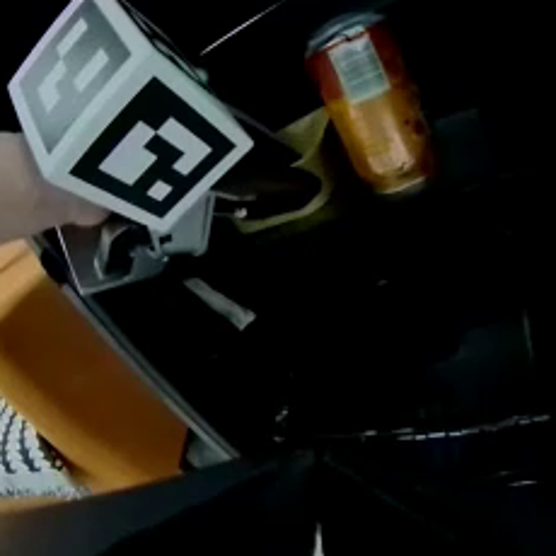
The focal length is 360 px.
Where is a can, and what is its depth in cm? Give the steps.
Pixel: (368, 105)
Endpoints: (333, 125), (415, 88)
Apparent size = √((415 − 333)² + (125 − 88)²) = 90 px
Real size ≈ 5.7 cm
Depth = focal length × real size ÷ apparent size = 360 × 5.7 ÷ 90 = 22.8 cm
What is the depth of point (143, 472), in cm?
51.1
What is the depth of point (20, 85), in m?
0.131
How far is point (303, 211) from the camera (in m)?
0.288
